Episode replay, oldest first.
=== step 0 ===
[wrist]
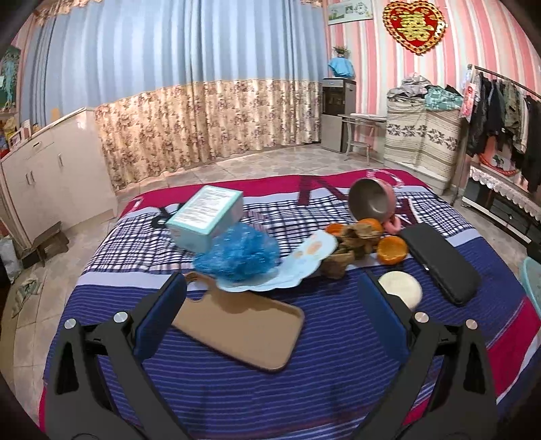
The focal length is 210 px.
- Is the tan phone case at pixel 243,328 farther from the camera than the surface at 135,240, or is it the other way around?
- The surface at 135,240, by depth.
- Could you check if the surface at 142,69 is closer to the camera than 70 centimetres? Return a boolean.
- False
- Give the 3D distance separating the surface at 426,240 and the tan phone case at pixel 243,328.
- 28.4 centimetres or so.
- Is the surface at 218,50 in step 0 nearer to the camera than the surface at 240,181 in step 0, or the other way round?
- It looks like the surface at 240,181 in step 0 is nearer.
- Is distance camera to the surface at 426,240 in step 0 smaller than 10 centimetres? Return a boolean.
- False
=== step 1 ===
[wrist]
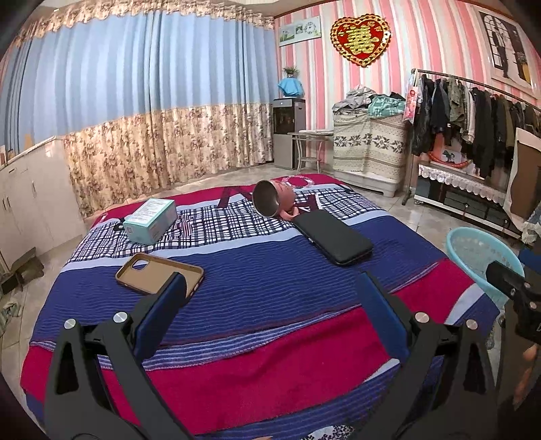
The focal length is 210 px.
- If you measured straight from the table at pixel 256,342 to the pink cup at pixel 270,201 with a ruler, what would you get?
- It comes to 29.1 centimetres.
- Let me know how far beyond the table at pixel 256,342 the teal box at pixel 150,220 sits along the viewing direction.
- by 16.0 centimetres
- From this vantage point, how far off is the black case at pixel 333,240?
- It's about 33.4 centimetres away.
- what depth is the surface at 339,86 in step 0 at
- Roughly 220.2 centimetres from the viewpoint.
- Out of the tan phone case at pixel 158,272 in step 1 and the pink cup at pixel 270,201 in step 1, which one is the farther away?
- The pink cup is deeper.
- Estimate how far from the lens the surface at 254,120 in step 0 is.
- About 237.6 centimetres from the camera.
